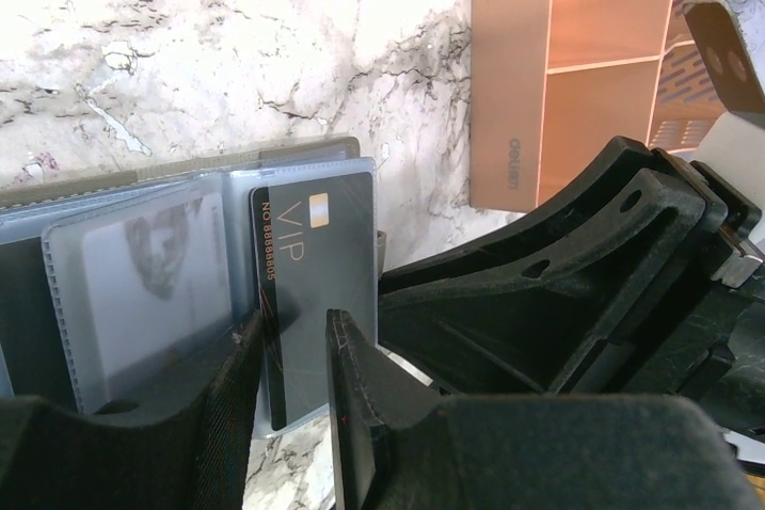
Query: Does moving the black card at (12, 267) rightward, as the camera sees it, eat into the gap between it and the thin credit card at (314, 226)?
Result: Yes.
Query: Starting at the black card at (12, 267) in the picture, which horizontal direction leads away from the thin credit card at (314, 226), left or right?
Result: Left.
Query: At a constant speed, which of the thin credit card at (314, 226) or the black card at (12, 267) would the camera reach sooner if heading straight for it?
Result: The black card.
